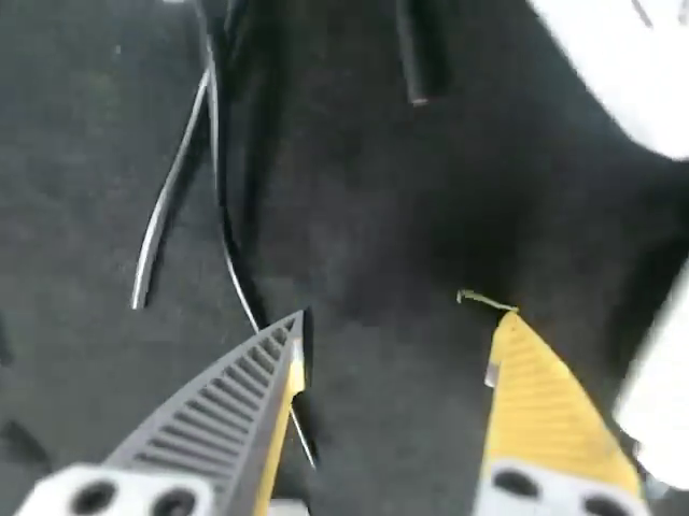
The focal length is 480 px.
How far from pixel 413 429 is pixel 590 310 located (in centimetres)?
6.8

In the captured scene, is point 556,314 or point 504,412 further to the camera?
point 556,314

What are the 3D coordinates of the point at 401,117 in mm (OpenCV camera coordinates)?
(15, -39, 133)

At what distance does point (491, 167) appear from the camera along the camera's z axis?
132 millimetres

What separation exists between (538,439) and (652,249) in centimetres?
7.1

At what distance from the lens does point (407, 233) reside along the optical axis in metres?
0.143

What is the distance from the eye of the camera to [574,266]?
0.444 ft

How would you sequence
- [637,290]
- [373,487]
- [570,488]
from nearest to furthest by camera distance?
[570,488], [637,290], [373,487]

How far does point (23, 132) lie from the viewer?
6.46 inches

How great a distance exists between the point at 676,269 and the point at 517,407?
2.69 inches

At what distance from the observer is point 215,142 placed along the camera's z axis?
145mm

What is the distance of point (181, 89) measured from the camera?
146mm

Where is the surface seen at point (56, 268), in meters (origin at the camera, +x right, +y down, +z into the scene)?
(-0.106, 0.003, 0.180)

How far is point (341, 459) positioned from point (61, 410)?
122 millimetres

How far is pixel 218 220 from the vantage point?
156 mm

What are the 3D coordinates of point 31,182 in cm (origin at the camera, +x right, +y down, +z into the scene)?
(-10.9, -2.7, 17.0)

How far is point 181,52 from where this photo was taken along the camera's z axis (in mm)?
142

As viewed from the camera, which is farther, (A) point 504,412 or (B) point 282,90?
(B) point 282,90

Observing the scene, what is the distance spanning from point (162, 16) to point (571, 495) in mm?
151

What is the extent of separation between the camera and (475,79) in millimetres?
126

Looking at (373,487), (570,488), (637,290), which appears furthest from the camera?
(373,487)

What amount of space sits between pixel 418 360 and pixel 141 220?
10.3 centimetres

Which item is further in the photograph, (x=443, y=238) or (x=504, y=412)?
(x=443, y=238)
